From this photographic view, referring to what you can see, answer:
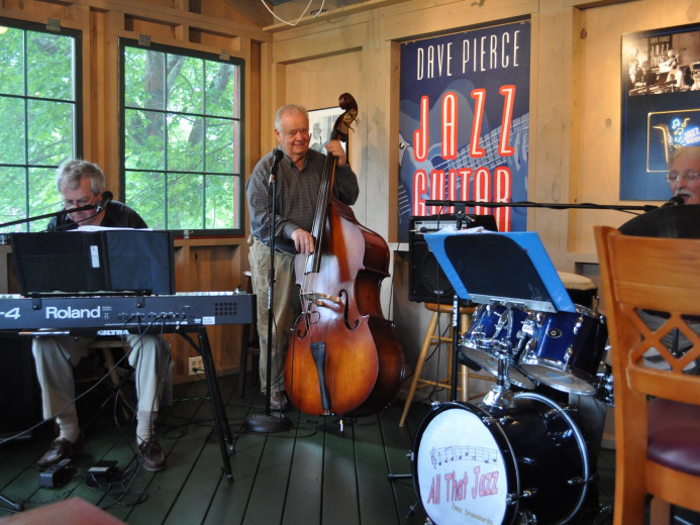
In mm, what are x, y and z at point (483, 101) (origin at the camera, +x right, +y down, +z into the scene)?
(749, -906, 3975)

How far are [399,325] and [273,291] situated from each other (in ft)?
3.22

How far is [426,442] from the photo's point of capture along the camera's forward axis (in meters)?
2.45

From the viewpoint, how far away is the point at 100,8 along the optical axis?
4.26m

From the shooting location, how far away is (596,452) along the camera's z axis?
8.07ft

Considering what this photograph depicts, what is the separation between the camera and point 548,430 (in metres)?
2.28

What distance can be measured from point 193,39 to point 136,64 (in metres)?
0.48

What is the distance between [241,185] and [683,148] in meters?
2.95

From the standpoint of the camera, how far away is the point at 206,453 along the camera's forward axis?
10.9 ft

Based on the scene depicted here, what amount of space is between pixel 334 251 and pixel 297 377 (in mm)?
647

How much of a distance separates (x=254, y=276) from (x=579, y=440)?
2.25m

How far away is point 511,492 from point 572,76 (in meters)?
2.24

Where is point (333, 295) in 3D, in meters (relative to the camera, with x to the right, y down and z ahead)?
(-0.08, 0.16, 3.33)

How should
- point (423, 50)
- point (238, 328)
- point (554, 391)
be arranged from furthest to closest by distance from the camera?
1. point (238, 328)
2. point (423, 50)
3. point (554, 391)

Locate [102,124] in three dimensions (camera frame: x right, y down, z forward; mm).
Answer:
(-1525, -850, 4321)

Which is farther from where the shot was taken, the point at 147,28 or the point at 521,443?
the point at 147,28

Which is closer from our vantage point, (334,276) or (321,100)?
(334,276)

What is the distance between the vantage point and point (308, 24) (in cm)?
479

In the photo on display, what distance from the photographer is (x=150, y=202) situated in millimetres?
4547

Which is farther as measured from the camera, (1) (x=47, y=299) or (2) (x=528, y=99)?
(2) (x=528, y=99)

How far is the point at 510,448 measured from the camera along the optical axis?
216 centimetres

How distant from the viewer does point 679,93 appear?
3260 millimetres

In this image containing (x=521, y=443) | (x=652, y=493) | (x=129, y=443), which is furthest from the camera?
(x=129, y=443)
